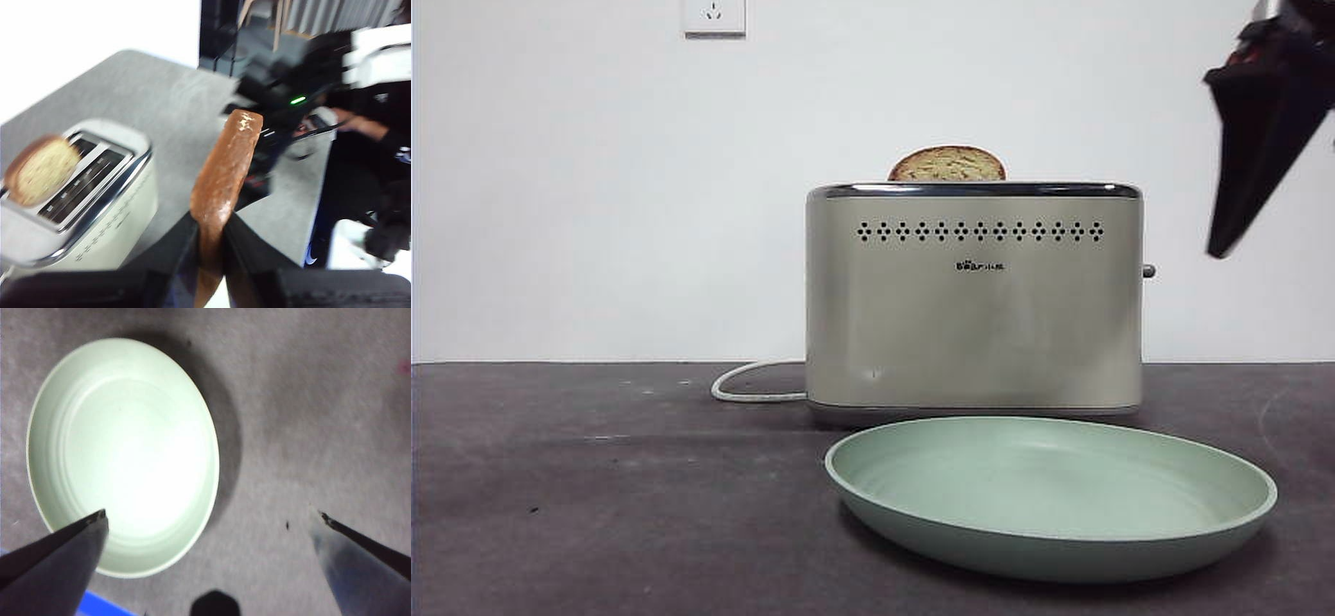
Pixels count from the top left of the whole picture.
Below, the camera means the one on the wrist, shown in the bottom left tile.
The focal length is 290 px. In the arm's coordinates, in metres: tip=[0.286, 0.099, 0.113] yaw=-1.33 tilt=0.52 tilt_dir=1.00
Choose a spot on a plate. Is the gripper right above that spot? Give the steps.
Plate: at (121, 455)
Where the gripper would land: (257, 493)
Error right in the image ≈ -0.129 m
Error up in the image ≈ 0.030 m
Image right, in the arm's axes = (cos(yaw), sin(yaw)) = (cos(-1.33), sin(-1.33)) = (0.238, -0.971)
Image up, in the arm's axes = (-sin(yaw), cos(yaw)) = (0.971, 0.238)
Move = error right × image right + error up × image up = -0.129 × (0.238, -0.971) + 0.030 × (0.971, 0.238) = (-0.002, 0.132) m
Goal = tip + move = (0.286, 0.099) + (-0.002, 0.132) = (0.284, 0.231) m
Length of the move = √((-0.002)² + 0.132²) = 0.132 m
Lined up (within 0.02 m)? 0.132 ≥ 0.02, so no
